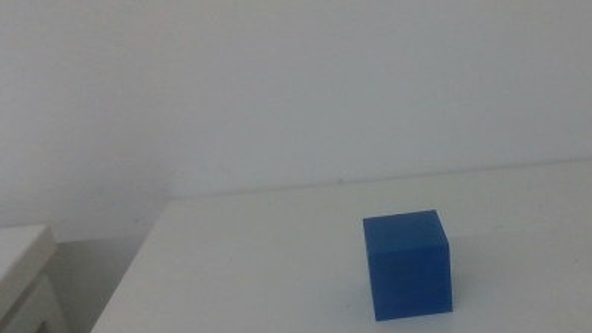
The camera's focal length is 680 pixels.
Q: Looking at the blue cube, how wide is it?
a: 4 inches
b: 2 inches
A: b: 2 inches
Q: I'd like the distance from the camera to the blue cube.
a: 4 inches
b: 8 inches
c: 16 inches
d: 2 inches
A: c: 16 inches
